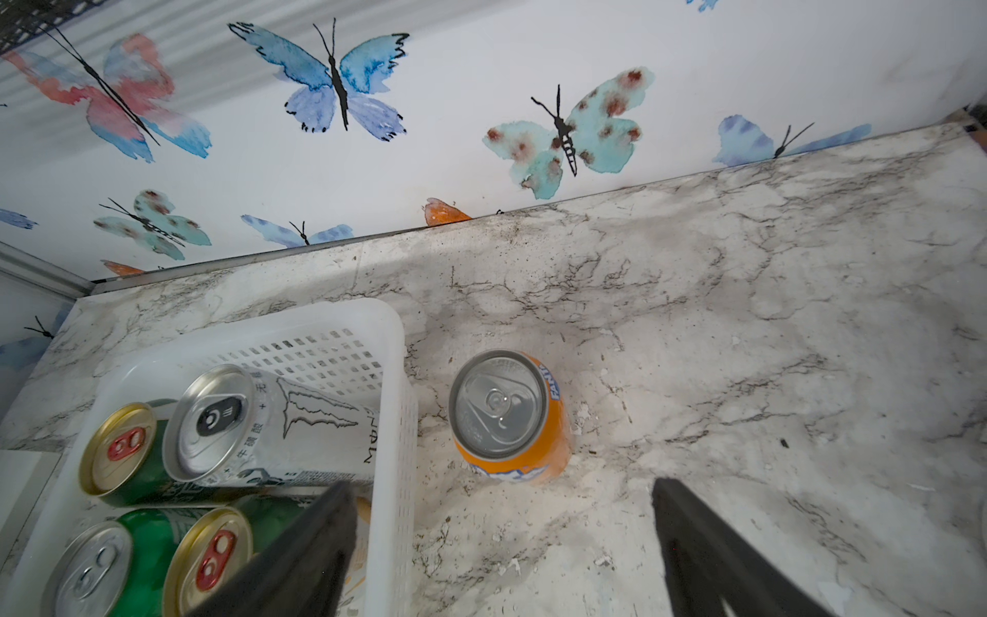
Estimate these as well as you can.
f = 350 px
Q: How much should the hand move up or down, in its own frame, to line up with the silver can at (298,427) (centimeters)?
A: down by 5.5 centimeters
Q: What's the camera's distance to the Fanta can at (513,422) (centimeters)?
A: around 17.3 centimeters
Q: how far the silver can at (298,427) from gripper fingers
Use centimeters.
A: around 14.8 centimeters
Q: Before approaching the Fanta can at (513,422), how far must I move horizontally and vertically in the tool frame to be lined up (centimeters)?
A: right by 0.8 centimeters and down by 3.8 centimeters
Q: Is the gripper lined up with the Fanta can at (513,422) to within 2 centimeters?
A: no
